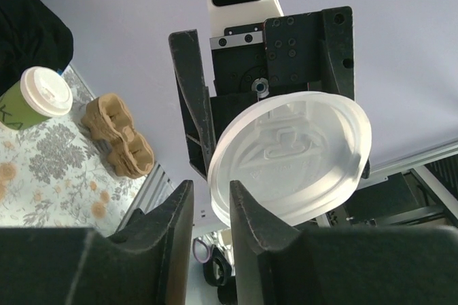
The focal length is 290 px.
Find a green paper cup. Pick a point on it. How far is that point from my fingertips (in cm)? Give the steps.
Where the fingertips would meet: at (212, 182), depth ≈ 14.9 cm
Green paper cup: at (36, 100), depth ≈ 46.1 cm
Ahead = object depth - fingertip depth = 46.1 - 14.9 = 31.2 cm
Right of the fingertips ≈ -28.5 cm
Down from the fingertips ≈ -8.9 cm
Total distance = √(ahead² + right² + down²) = √(31.2² + (-28.5)² + (-8.9)²) = 43.2 cm
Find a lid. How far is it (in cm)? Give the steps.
Pixel: (294, 145)
Edges: (212, 159), (367, 157)
Size in the image = √((367 - 212)² + (159 - 157)²) = 155 px
Actual size ≈ 8.4 cm
Distance from the camera = focal length · actual size / size in the image = 290 · 8.4 / 155 = 15.7 cm
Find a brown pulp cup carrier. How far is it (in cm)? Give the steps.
Pixel: (108, 119)
Edges: (95, 100), (142, 175)
Size in the image = √((142 - 95)² + (175 - 100)²) = 89 px
Actual size ≈ 20.6 cm
Distance from the camera = focal length · actual size / size in the image = 290 · 20.6 / 89 = 67.1 cm
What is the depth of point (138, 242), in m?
0.07
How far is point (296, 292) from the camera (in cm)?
4.5
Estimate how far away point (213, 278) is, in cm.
92.3
